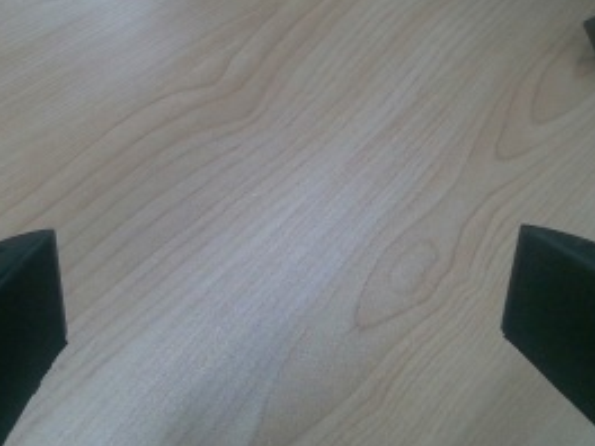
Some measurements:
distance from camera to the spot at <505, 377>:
6.7 inches
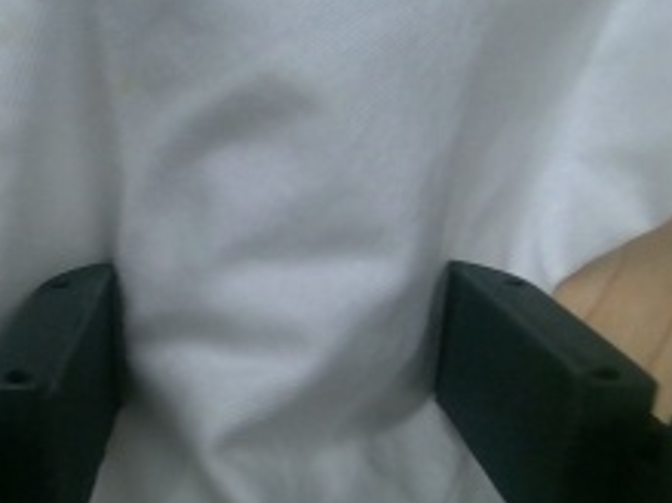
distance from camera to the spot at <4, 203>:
3.5 inches
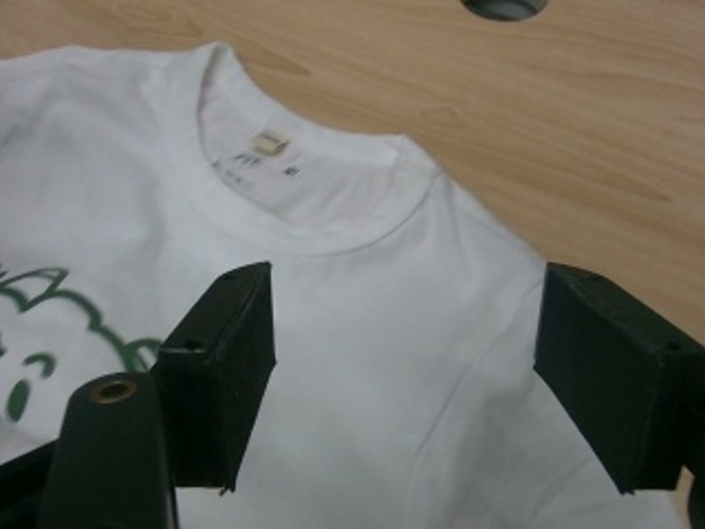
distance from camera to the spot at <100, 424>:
2.4 inches
